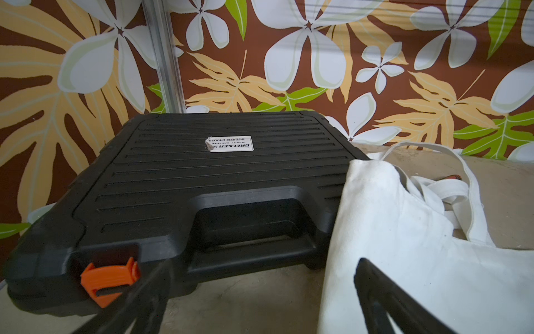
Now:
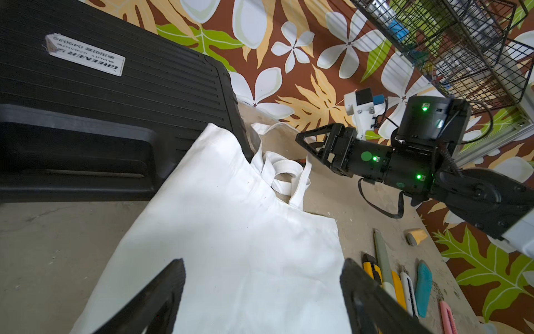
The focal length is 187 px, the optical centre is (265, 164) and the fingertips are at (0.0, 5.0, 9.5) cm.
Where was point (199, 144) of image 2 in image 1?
[353, 184]
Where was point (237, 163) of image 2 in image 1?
[400, 196]
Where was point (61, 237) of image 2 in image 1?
[245, 313]
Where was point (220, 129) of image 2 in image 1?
[368, 161]
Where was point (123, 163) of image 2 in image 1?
[274, 226]
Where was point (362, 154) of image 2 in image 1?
out of view
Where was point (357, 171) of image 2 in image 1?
out of view
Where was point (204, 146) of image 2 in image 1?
[362, 185]
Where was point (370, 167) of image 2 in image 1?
out of view
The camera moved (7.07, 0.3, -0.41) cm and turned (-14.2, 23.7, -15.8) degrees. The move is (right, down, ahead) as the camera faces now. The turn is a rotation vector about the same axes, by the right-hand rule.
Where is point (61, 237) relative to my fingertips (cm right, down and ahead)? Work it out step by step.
Same point in image 1: (245, 313)
Lens distortion: small
With the camera's turn undone = (245, 313) rotated by (14.2, -23.7, 15.8) degrees = (132, 246)
Parallax in x = 132 − 61 = 71 px
Pixels from centre = 132 − 265 = -133 px
Depth = (focal length × move right − pixels from centre × move ahead) / parallax = (187 × 7.07 − (-133) × (-0.41)) / 71 = (1322.09 − 54.53) / 71 = 1267.56 / 71 = 17.9 cm
Right of the camera ≈ -19.6 cm
Down from the camera ≈ 6.6 cm
Offset = (right, down, depth) − fingertips = (-19.6, 6.6, 17.9) − (0.0, 5.0, 9.5) = (-19.6, 1.6, 8.4) cm
Between the fingers? no
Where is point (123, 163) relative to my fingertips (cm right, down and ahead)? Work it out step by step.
Same point in image 1: (274, 226)
Lens distortion: small
With the camera's turn undone = (274, 226) rotated by (14.2, -23.7, 15.8) degrees = (184, 170)
Parallax in x = 184 − 123 = 61 px
Pixels from centre = 184 − 265 = -81 px
Depth = (focal length × move right − pixels from centre × move ahead) / parallax = (187 × 7.07 − (-81) × (-0.41)) / 61 = (1322.09 − 33.21) / 61 = 1288.88 / 61 = 21.1 cm
Right of the camera = (x − centre x) × depth / focal length = (123 − 265) × 21.1 / 187 = -16.0 cm
Down from the camera = (y − centre y) × depth / focal length = (163 − 164) × 21.1 / 187 = -0.1 cm
Offset = (right, down, depth) − fingertips = (-16.0, -0.1, 21.1) − (0.0, 5.0, 9.5) = (-16.0, -5.1, 11.6) cm
Between the fingers? no
